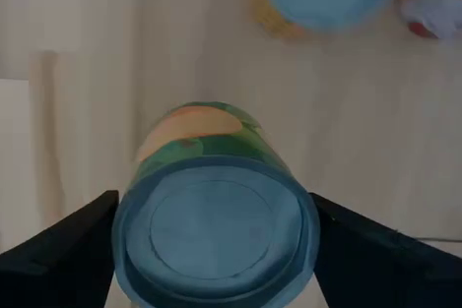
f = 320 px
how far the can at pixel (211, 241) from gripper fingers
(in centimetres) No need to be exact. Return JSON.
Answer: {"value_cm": 2}
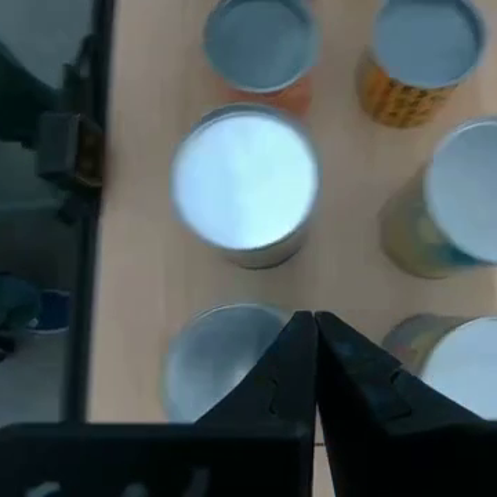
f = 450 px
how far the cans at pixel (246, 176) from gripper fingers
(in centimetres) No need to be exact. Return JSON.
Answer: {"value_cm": 11}
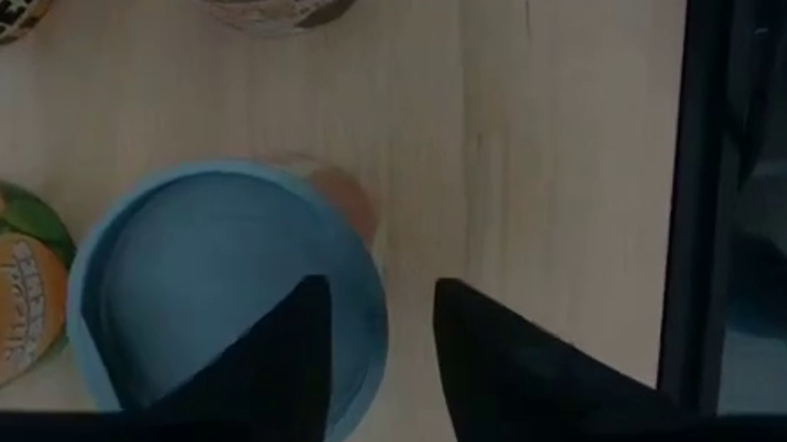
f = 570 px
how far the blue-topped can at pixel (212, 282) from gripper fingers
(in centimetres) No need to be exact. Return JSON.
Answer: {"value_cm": 4}
